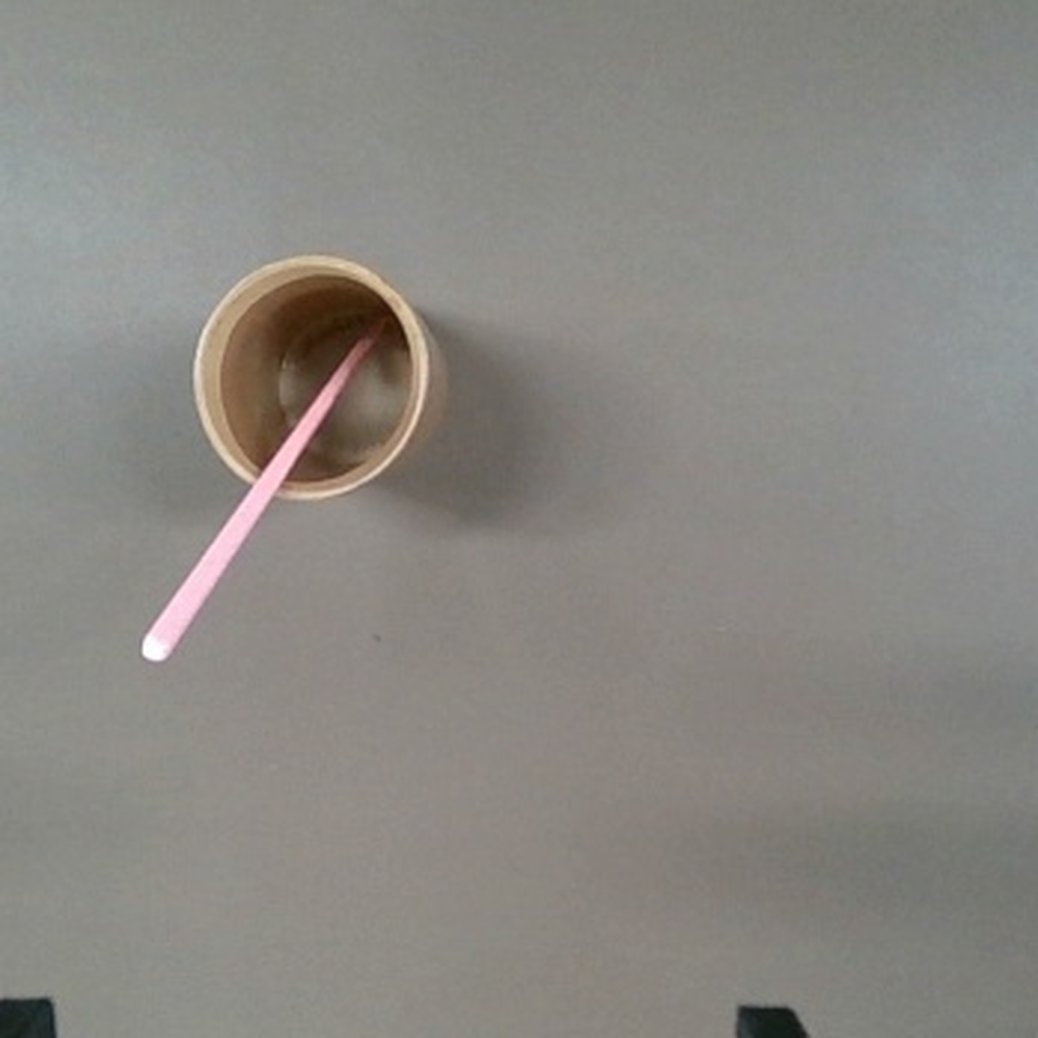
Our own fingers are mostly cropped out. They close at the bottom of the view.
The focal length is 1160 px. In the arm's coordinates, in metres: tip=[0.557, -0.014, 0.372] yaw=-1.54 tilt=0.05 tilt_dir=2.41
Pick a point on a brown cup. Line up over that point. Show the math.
Brown cup: pixel (254, 394)
Going straight down, the gripper lands at: (481, 619)
Offset right in the image ≈ -0.087 m
Offset up in the image ≈ 0.102 m
Image right, in the arm's axes = (cos(yaw), sin(yaw)) = (cos(-1.54), sin(-1.54)) = (0.031, -1.000)
Image up, in the arm's axes = (-sin(yaw), cos(yaw)) = (1.000, 0.031)
Move = offset right × image right + offset up × image up = -0.087 × (0.031, -1.000) + 0.102 × (1.000, 0.031) = (0.099, 0.090) m
New position = tip + move = (0.557, -0.014) + (0.099, 0.090) = (0.656, 0.076) m
Distance to move = √(0.099² + 0.090²) = 0.134 m
Lined up to begin with (within 0.02 m)? 0.134 ≥ 0.02, so no
